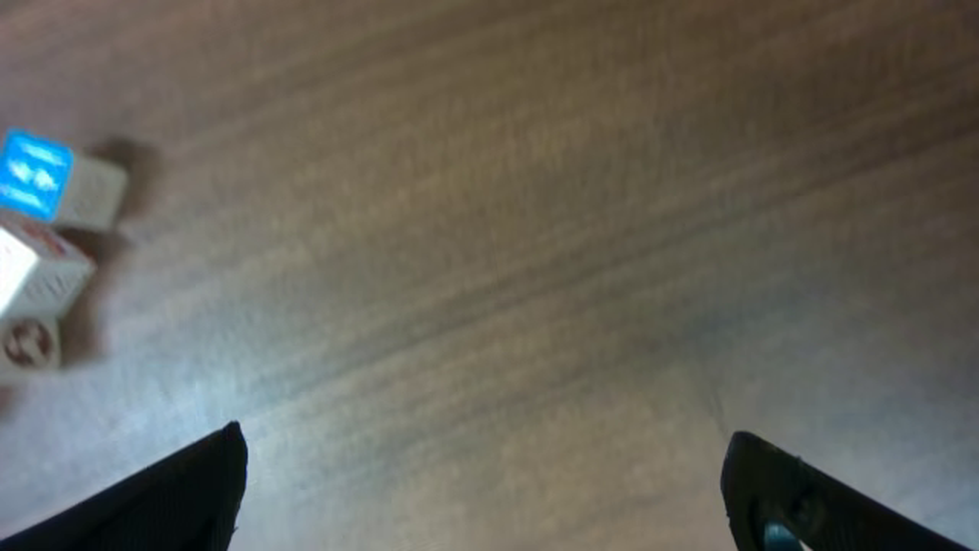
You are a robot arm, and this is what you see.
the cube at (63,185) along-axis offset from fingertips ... 13 cm
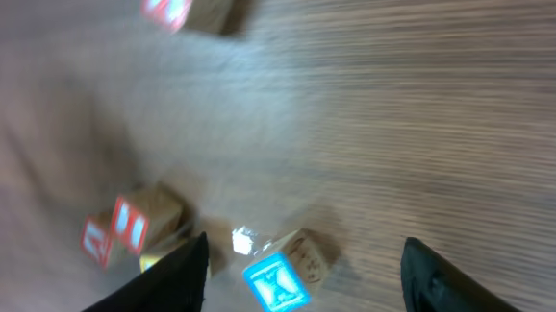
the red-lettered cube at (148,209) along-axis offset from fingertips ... 9 cm
